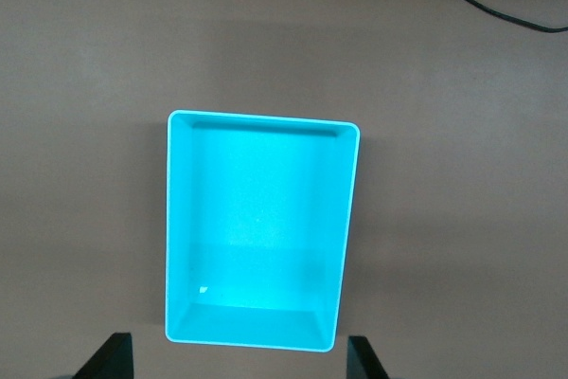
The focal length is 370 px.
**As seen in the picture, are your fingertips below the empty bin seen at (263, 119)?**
Yes

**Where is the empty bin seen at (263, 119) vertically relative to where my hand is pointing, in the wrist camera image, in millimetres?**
Up 139mm

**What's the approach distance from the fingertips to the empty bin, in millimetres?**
Roughly 332mm

